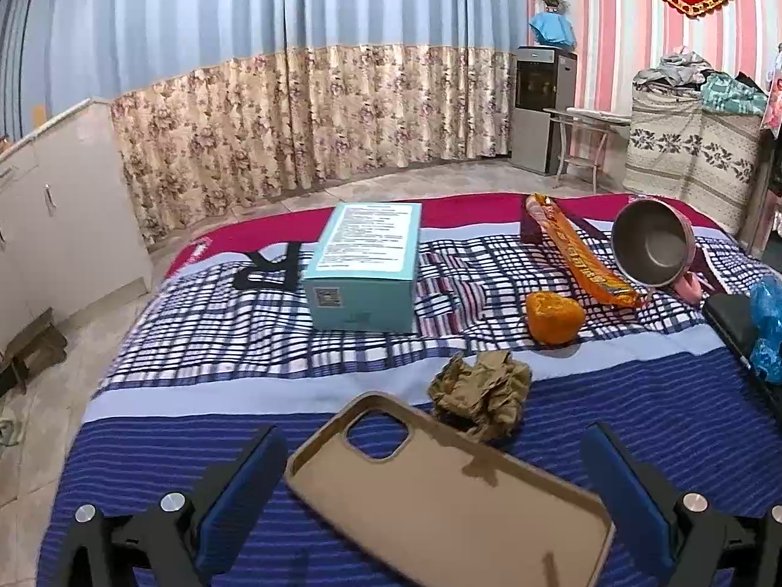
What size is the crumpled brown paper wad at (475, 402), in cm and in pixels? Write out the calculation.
Real size ≈ 4.7 cm
Edge pixels: (459, 430), (505, 351)
Apparent size = √((505 − 459)² + (430 − 351)²) = 91 px
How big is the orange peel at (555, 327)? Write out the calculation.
Real size ≈ 3.7 cm
Edge pixels: (555, 292), (555, 347)
Apparent size = 347 − 292 = 55 px
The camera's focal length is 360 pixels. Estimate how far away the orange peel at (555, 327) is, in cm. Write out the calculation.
Distance = focal length × real size ÷ apparent size = 360 × 3.7 ÷ 55 = 24.2 cm
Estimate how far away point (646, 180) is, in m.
1.705
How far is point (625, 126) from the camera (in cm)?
186.7
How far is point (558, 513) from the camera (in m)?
0.144
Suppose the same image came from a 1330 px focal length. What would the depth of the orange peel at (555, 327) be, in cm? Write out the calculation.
Distance = focal length × real size ÷ apparent size = 1330 × 3.7 ÷ 55 = 89.5 cm
